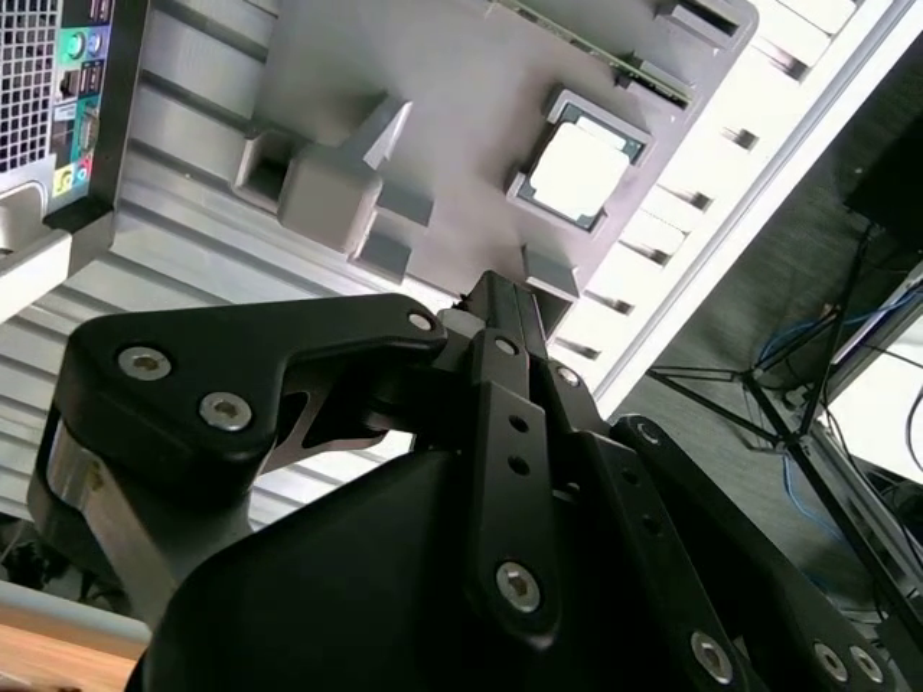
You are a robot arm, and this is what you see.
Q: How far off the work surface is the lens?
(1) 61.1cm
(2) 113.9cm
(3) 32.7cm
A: 3
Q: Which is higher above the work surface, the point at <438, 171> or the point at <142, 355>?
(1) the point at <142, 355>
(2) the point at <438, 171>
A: 1
